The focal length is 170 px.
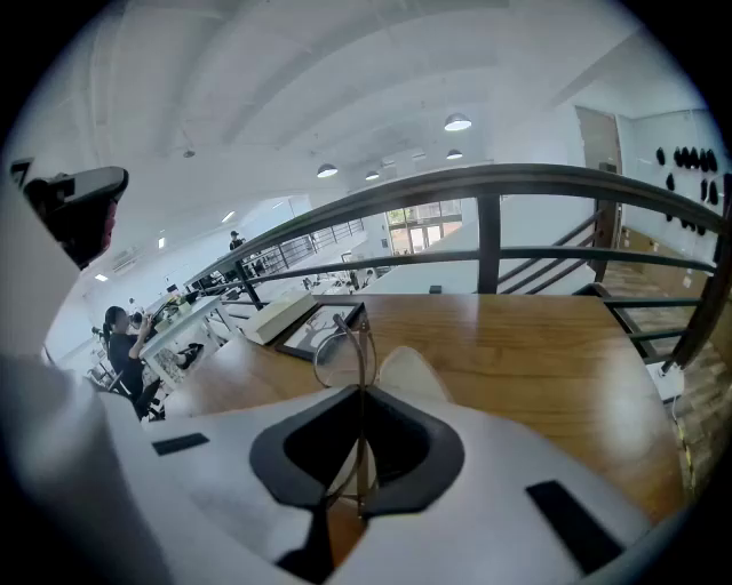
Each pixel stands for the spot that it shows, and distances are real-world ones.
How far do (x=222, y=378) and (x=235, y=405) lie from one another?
0.408 feet

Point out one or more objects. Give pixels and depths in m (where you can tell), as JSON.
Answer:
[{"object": "open beige oval glasses case", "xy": [407, 375]}, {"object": "flat beige book", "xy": [276, 318], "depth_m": 0.429}, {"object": "brown wooden tabletop", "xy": [538, 344]}, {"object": "dark metal railing", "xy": [549, 176]}, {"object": "thin wire-rimmed glasses", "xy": [364, 351]}]

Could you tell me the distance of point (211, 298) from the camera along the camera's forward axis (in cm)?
122.7

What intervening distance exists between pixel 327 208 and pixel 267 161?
5107 millimetres

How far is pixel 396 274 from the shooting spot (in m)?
2.231

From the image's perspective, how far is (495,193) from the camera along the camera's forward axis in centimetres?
33.2

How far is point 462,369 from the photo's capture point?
217 millimetres

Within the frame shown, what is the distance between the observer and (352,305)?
1.478ft

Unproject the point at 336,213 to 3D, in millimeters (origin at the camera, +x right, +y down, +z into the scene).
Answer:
(-92, -280, 528)

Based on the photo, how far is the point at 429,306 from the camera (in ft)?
1.217

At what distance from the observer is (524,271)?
4.765ft

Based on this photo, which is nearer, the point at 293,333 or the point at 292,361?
the point at 292,361

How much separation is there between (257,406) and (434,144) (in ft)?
24.149

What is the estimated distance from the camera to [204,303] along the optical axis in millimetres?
1190

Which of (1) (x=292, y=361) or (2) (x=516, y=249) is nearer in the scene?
(1) (x=292, y=361)

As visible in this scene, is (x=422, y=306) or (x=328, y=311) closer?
(x=422, y=306)

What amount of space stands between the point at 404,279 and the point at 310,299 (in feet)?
5.986

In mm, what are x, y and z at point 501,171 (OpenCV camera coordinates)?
(331, -308, 299)
